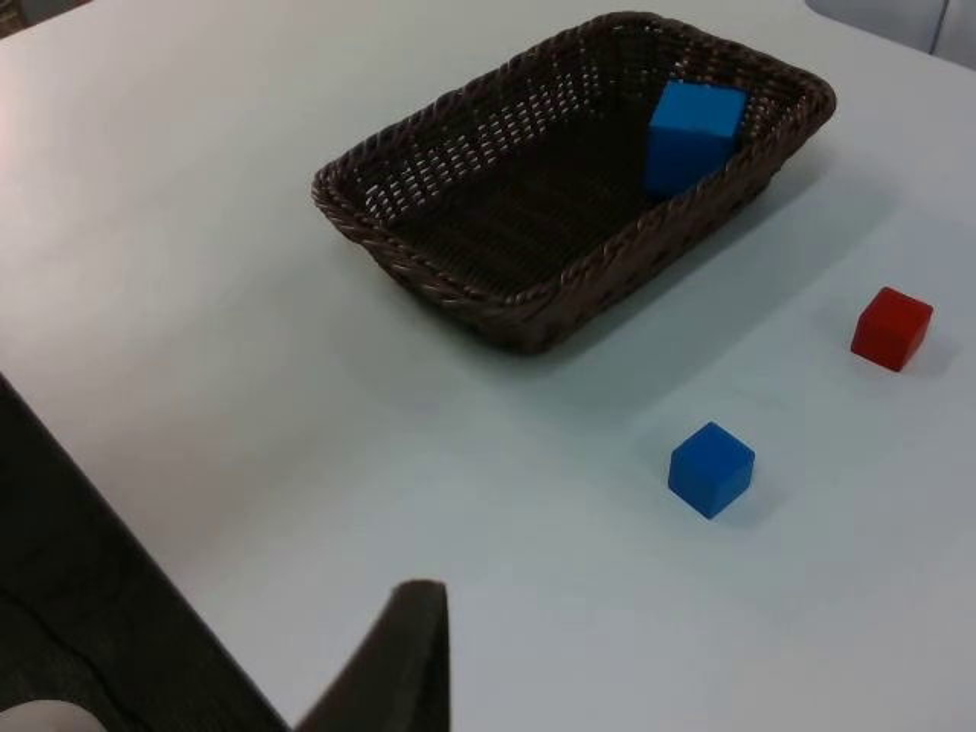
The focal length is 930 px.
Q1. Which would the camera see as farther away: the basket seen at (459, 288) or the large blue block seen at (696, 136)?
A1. Probably the large blue block.

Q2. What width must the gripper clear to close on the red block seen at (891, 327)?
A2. I'd estimate 3.7 cm.

